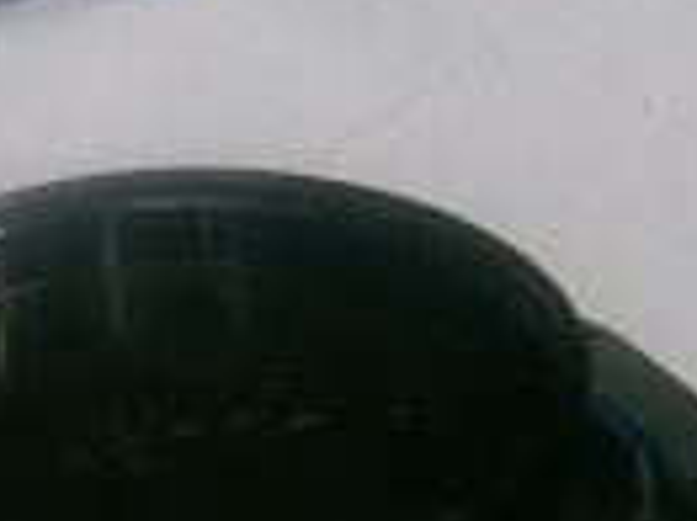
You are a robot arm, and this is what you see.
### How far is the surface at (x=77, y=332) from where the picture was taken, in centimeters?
8.7cm.

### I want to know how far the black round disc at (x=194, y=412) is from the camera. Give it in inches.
3.3in.

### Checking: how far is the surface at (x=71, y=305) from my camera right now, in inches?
3.5in.

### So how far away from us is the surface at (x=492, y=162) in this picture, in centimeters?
21.6cm.

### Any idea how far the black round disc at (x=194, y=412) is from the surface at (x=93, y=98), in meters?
0.113m.

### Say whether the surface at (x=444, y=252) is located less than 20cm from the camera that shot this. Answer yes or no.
Yes.

